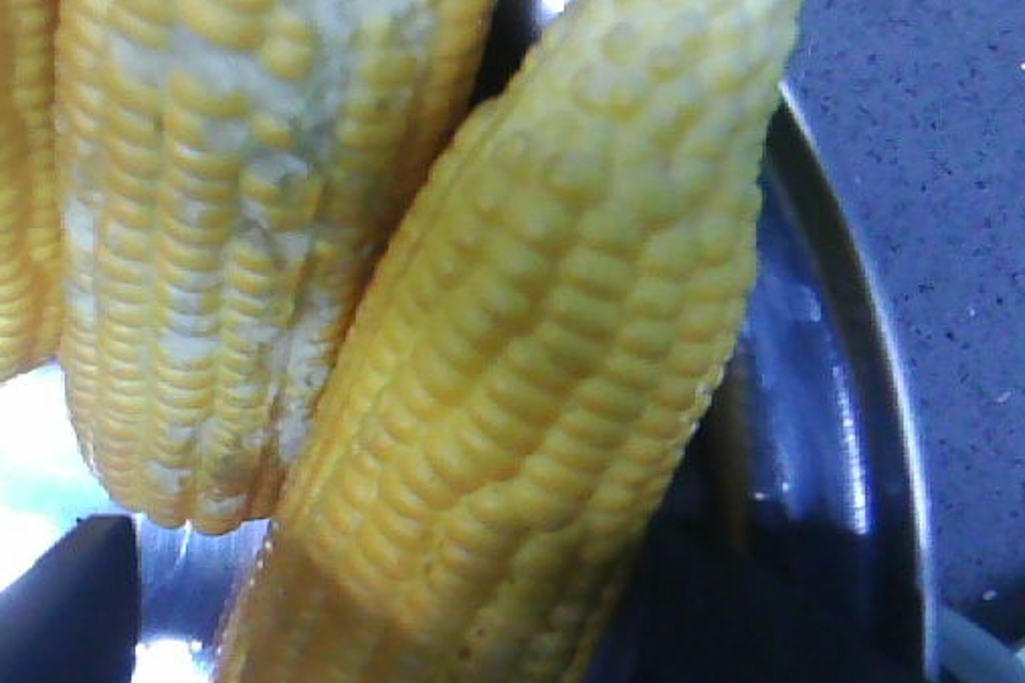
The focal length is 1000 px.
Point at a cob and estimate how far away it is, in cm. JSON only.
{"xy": [542, 338], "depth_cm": 9.1}
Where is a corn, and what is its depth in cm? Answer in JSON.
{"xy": [271, 49], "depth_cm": 9.9}
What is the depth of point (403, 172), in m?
0.109
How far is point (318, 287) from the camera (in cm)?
12.2
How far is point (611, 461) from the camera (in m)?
0.098
